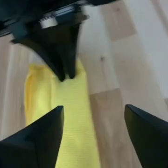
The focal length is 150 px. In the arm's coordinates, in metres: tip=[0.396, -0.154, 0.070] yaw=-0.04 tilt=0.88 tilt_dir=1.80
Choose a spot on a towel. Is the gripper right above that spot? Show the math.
Towel: pixel (69, 107)
Where the gripper would land: (108, 131)
Gap right in the image ≈ -0.045 m
Gap up in the image ≈ 0.030 m
Image right, in the arm's axes = (cos(yaw), sin(yaw)) = (cos(-0.04), sin(-0.04)) = (0.999, -0.040)
Image up, in the arm's axes = (-sin(yaw), cos(yaw)) = (0.040, 0.999)
Move = gap right × image right + gap up × image up = -0.045 × (0.999, -0.040) + 0.030 × (0.040, 0.999) = (-0.044, 0.032) m
Target = tip + move = (0.396, -0.154) + (-0.044, 0.032) = (0.352, -0.122) m
Distance to move = √((-0.044)² + 0.032²) = 0.054 m
Lined up (within 0.02 m)? 0.054 ≥ 0.02, so no
